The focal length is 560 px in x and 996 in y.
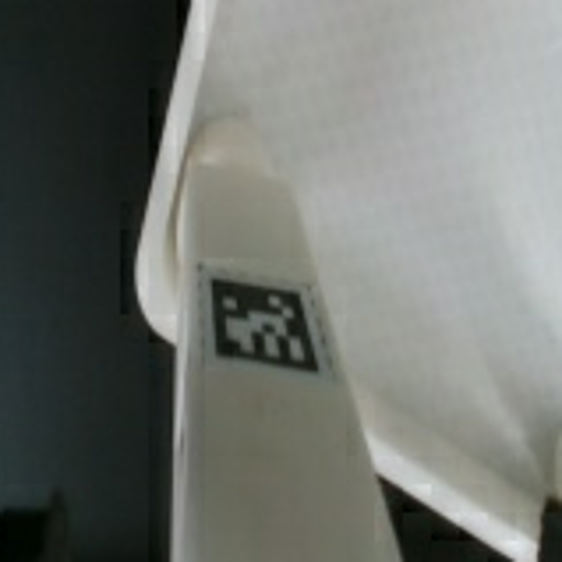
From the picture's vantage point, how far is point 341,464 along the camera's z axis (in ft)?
0.30

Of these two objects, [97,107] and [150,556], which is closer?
[97,107]

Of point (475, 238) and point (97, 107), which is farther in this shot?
point (475, 238)

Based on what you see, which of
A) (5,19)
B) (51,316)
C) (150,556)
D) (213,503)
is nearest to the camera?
(213,503)

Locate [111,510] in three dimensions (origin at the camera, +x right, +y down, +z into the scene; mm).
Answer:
(-67, 51, 222)

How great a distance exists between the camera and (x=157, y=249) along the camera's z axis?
0.569 ft

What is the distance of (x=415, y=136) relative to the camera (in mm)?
205

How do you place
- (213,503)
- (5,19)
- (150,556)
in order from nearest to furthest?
(213,503) < (5,19) < (150,556)

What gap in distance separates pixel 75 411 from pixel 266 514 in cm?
15.1

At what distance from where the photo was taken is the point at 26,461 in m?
0.21

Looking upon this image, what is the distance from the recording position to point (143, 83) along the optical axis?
190 mm

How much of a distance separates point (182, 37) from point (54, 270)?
6.6 centimetres

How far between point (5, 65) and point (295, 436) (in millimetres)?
142

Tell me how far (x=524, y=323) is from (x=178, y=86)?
0.14 m

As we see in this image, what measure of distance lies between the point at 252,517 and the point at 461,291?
0.520ft

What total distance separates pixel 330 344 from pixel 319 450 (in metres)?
0.02

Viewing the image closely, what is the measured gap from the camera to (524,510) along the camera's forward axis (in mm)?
227

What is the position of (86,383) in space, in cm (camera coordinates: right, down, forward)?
(-7.3, 2.2, 21.0)

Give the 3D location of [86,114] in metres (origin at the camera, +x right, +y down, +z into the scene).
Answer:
(-0.067, -0.032, 0.190)

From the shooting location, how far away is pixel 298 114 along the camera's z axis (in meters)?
0.20

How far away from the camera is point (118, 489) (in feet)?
0.72

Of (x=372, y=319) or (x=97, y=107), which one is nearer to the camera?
(x=97, y=107)

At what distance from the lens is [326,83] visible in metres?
0.20
